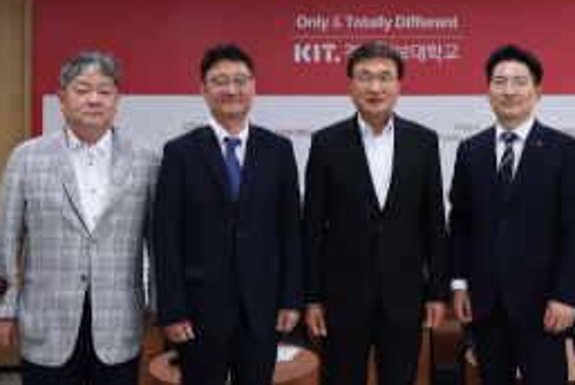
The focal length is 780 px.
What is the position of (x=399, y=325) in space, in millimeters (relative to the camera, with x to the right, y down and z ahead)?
(404, 479, 2792)

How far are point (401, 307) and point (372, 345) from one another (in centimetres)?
23

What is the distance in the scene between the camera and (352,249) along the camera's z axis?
9.11ft

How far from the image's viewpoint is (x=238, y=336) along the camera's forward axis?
2846 mm

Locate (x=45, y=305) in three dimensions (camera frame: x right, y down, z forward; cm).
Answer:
(-82, 38, 268)

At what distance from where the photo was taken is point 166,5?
5731mm

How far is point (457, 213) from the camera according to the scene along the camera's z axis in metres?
2.99

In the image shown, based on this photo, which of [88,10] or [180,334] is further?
[88,10]

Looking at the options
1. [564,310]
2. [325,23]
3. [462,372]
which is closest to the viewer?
[564,310]

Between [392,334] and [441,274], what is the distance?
0.29 m

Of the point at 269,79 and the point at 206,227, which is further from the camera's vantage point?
the point at 269,79

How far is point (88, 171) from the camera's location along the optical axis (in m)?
2.78

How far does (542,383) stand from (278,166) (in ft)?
4.09

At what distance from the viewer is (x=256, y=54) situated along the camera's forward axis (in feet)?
18.9

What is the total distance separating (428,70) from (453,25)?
37 centimetres

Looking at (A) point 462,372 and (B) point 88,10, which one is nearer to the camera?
(A) point 462,372

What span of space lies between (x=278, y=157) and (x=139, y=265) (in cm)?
64

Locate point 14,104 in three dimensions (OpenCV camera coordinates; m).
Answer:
(-1.97, -0.64, 5.71)

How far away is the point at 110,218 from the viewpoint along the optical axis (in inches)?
108

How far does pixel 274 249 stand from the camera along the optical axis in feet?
9.28

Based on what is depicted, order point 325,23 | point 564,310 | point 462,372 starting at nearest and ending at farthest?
point 564,310 → point 462,372 → point 325,23

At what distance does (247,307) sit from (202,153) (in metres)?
0.57

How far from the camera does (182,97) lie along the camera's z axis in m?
5.74
